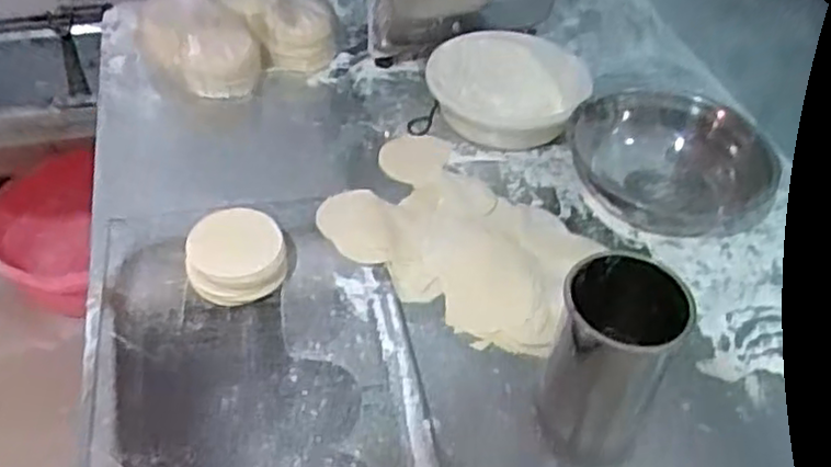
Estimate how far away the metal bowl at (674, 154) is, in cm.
87.9
